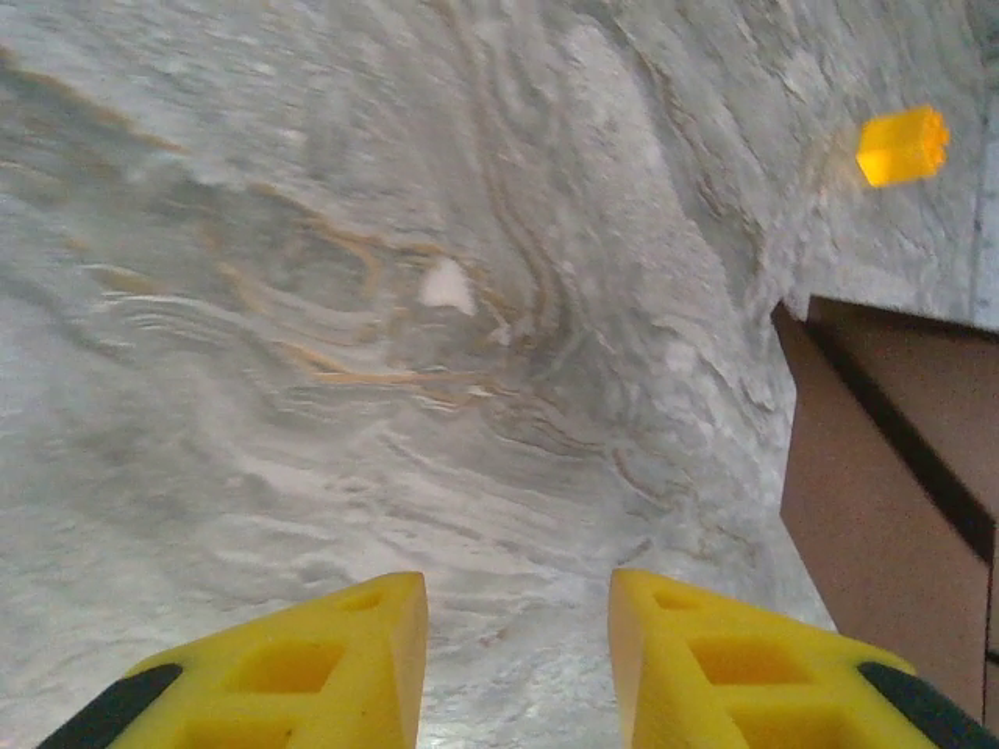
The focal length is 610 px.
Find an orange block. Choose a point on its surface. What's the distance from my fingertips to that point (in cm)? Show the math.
Where the fingertips would meet: at (515, 605), depth ≈ 9.3 cm
Orange block: at (901, 145), depth ≈ 39.1 cm
Forward = object depth - fingertip depth = 39.1 - 9.3 = 29.8 cm
Right of the fingertips ≈ 25.3 cm
Down from the fingertips ≈ -18.3 cm
Total distance = sqrt(forward^2 + right^2 + down^2) = sqrt(29.8^2 + 25.3^2 + (-18.3)^2) = 43.2 cm
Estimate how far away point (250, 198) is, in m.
0.166
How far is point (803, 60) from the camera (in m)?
0.358
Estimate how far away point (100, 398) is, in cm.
14.5
